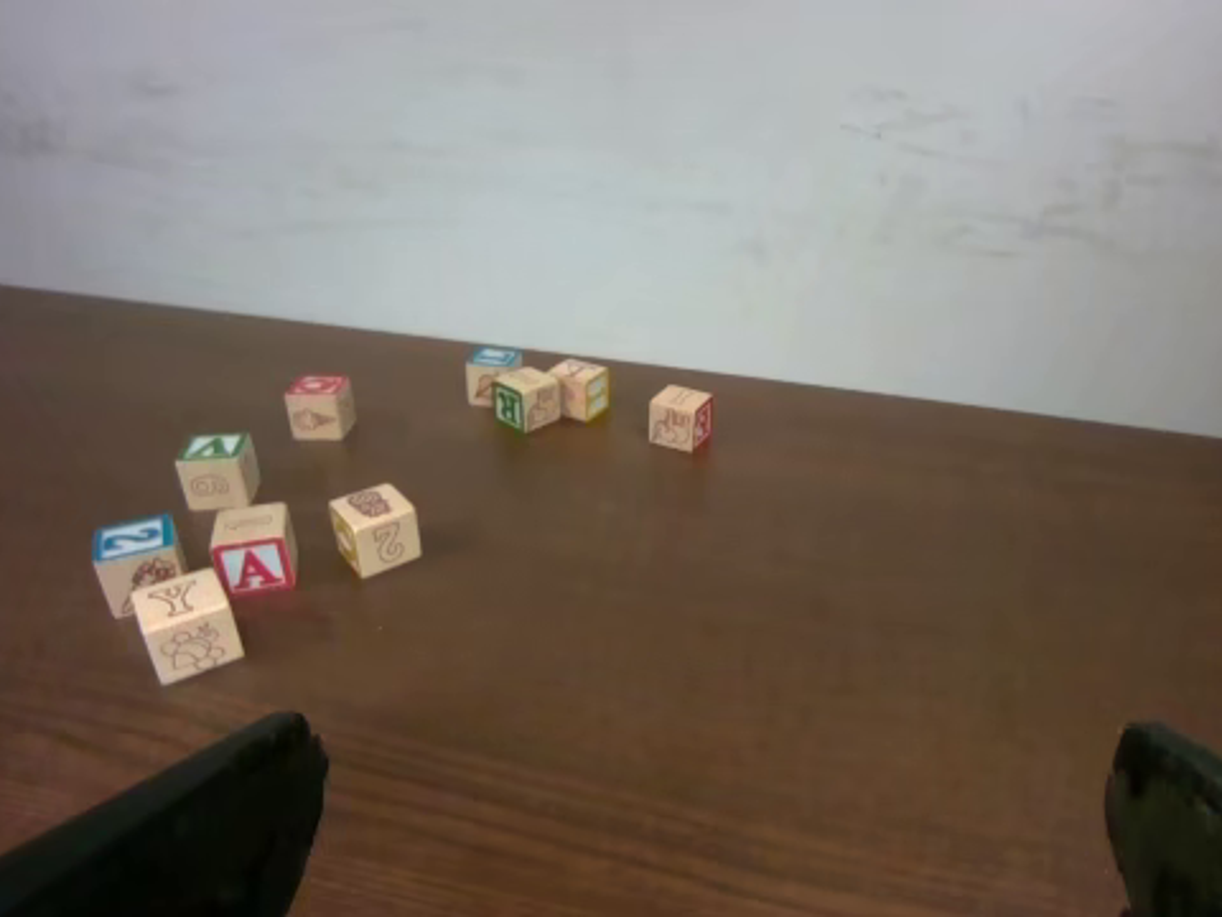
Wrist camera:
On a mirror-reversed display of this view, which side of the blue block @ [136, 559] would the plain-faced block @ [375, 526] show up on, right or left?
(a) right (b) left
b
If the arm swaps the places of the blue block @ [136, 559] and the plain-faced block @ [375, 526], which way does the blue block @ [136, 559] travel in the image, left or right?
(a) left (b) right
b
